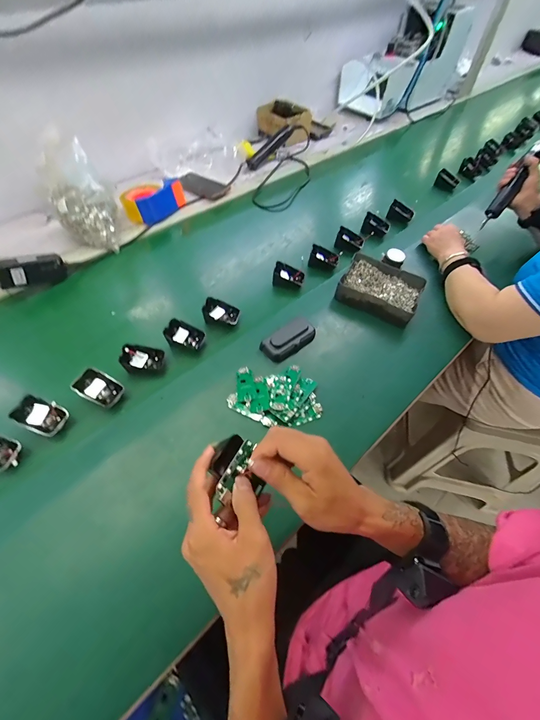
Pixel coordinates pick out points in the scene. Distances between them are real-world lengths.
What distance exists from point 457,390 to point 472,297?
24.9cm

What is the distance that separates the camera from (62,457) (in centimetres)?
46.0

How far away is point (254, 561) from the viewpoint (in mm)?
260

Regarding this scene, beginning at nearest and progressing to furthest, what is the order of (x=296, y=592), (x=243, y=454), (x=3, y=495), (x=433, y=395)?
1. (x=243, y=454)
2. (x=3, y=495)
3. (x=296, y=592)
4. (x=433, y=395)

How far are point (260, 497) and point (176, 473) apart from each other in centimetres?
17.7

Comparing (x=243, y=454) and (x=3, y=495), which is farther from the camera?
(x=3, y=495)

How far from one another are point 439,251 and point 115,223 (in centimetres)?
77.5

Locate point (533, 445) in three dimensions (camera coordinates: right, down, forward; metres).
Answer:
(0.673, 0.219, 0.798)

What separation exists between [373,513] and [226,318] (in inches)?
16.79

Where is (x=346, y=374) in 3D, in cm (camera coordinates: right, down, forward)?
(16.2, 3.1, 65.8)

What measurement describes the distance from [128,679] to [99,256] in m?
0.736

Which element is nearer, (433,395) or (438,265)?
(438,265)

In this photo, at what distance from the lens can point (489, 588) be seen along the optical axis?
282mm

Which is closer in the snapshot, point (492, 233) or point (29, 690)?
point (29, 690)

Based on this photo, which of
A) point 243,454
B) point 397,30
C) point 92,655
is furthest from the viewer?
point 397,30

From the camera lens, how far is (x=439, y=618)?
278 mm

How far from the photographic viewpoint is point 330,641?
0.431 meters

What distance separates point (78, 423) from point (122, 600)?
0.257m

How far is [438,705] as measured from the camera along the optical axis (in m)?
0.208

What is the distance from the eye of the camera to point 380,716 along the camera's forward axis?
230mm

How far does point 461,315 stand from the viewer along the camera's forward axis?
2.100 feet

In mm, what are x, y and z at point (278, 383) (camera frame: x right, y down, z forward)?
(14, 40, 520)

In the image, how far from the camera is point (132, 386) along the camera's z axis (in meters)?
0.532
